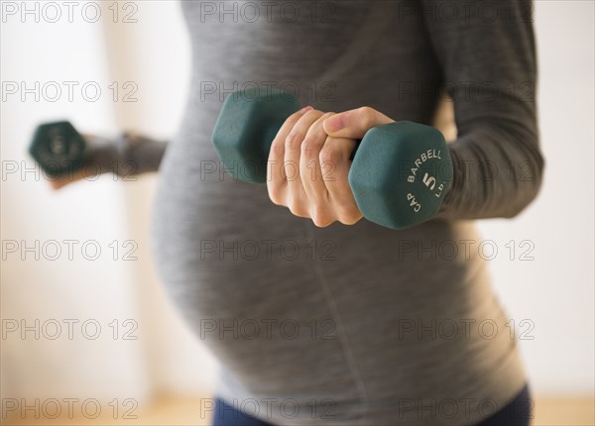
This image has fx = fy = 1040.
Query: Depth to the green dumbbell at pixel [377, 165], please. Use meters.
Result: 0.690 m
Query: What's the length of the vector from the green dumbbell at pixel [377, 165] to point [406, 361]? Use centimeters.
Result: 25.9 cm
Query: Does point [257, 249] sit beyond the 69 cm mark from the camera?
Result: Yep
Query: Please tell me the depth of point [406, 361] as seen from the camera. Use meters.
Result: 0.891 m
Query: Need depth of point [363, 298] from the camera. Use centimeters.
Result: 87.7 cm
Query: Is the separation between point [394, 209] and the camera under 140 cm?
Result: Yep
